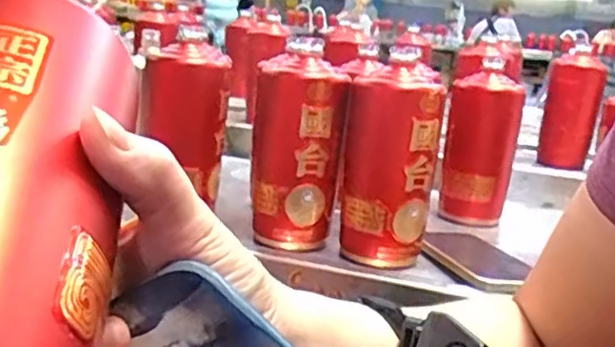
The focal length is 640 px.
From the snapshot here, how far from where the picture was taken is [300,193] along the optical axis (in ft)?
1.925

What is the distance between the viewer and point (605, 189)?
1.007 ft

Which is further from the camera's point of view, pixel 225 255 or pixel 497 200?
pixel 497 200

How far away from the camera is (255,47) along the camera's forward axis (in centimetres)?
113.5

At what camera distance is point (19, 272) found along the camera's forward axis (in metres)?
0.169

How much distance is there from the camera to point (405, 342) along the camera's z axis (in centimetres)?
28.4

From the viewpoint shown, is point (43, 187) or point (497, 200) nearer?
point (43, 187)

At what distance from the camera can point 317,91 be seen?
0.576m

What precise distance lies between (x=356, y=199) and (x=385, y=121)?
0.074 metres

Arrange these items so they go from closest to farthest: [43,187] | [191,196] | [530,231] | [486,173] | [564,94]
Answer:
[43,187] → [191,196] → [486,173] → [530,231] → [564,94]

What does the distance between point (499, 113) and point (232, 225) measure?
1.094 feet

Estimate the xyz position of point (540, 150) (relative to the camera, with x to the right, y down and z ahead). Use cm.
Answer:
(38.1, -3.8, 105.3)

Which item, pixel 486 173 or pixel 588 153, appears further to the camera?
pixel 588 153

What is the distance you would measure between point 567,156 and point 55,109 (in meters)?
0.952

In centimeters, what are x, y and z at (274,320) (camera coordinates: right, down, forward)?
(-1.2, 5.6, 24.4)

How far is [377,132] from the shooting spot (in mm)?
574

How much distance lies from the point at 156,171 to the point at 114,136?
18 millimetres

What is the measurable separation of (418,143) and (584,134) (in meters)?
0.570

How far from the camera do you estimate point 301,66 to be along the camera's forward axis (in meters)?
0.596

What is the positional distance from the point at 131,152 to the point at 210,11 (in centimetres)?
164.8

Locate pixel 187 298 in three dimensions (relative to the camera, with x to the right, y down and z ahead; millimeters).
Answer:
(-41, 42, 217)

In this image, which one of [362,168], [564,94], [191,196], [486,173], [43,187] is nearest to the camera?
[43,187]

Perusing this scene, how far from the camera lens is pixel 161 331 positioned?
8.71 inches
